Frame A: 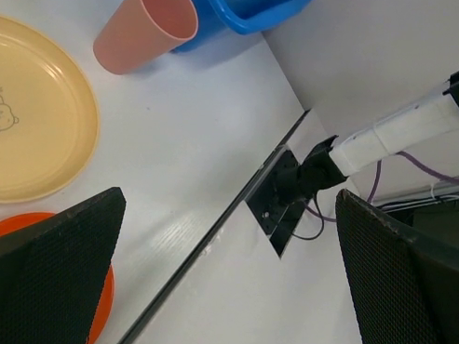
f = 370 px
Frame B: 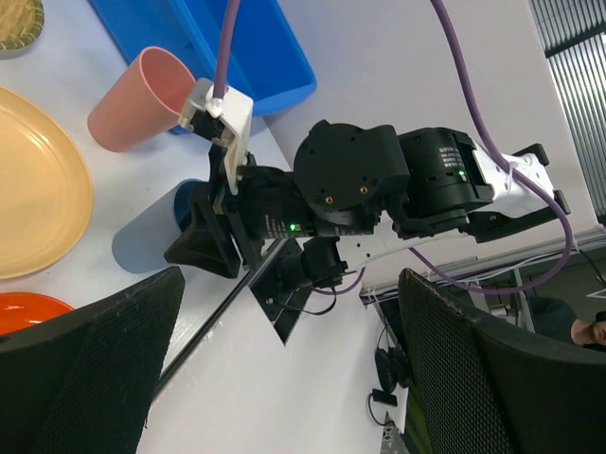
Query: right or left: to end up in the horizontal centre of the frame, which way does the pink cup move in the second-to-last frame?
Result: right
